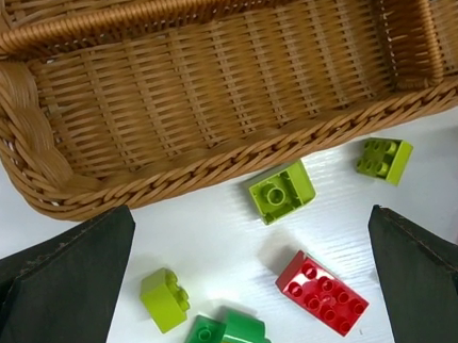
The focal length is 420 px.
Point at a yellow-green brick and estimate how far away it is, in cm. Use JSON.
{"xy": [165, 300], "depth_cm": 28.1}
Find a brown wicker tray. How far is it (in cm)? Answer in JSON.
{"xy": [153, 53], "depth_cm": 28.5}
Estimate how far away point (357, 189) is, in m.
0.34
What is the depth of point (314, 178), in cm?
32.9
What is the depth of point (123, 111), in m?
0.28
